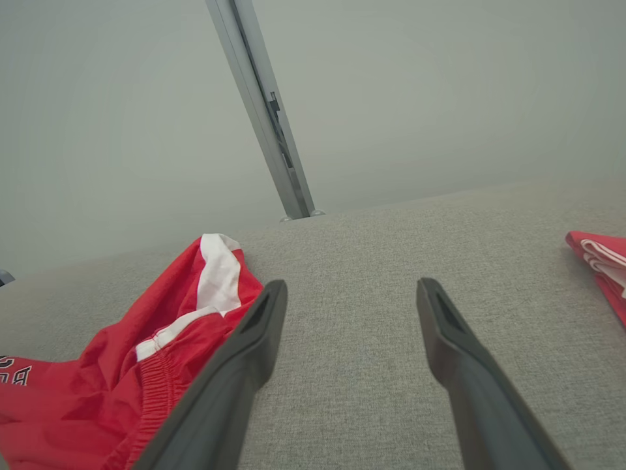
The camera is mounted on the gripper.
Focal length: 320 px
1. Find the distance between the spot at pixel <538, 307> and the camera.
It's roughly 21.0 cm from the lens.
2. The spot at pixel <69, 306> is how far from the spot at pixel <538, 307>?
Around 50.0 cm, point to point.
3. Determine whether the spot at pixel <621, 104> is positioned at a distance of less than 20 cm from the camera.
no
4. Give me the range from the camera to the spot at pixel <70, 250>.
Approximately 97.6 cm.
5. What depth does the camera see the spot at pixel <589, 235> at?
22.8 cm.
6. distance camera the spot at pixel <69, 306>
Estimated at 41.1 cm.
